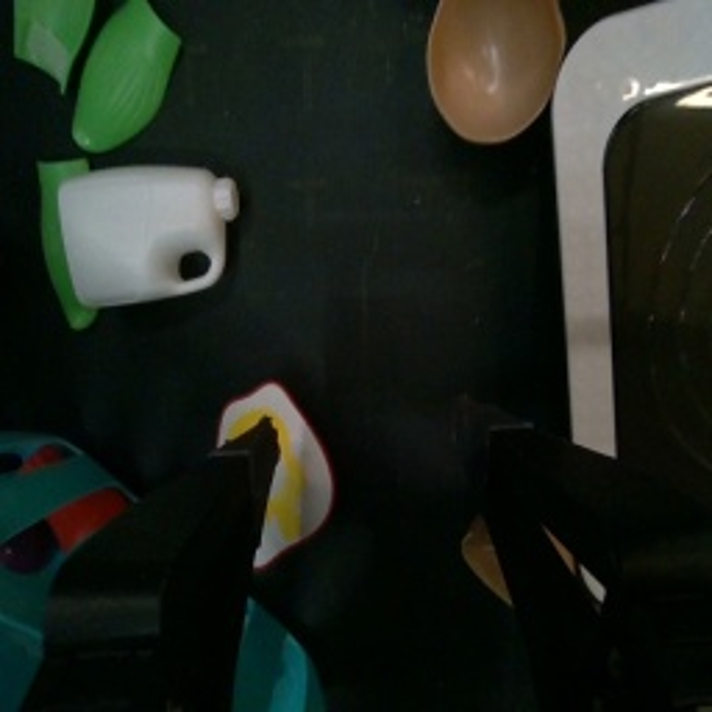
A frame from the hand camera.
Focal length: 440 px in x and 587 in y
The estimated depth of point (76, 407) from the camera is 0.211 m.
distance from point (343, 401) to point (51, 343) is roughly 0.144 m
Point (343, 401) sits 0.193 m from the camera.
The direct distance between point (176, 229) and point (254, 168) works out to 0.038 m.
